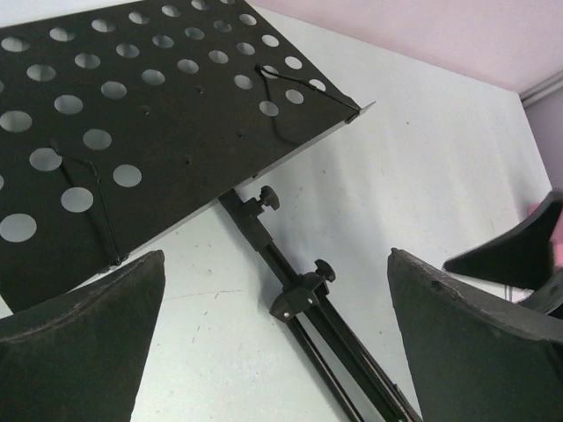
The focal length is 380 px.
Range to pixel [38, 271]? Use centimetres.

24.8 centimetres

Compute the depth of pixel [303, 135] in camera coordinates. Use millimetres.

407 millimetres

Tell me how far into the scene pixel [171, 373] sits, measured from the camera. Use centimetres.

32.9 centimetres

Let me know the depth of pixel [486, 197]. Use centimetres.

64.9 centimetres

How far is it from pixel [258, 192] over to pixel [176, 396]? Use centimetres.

22.0 centimetres

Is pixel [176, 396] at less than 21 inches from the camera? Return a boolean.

true

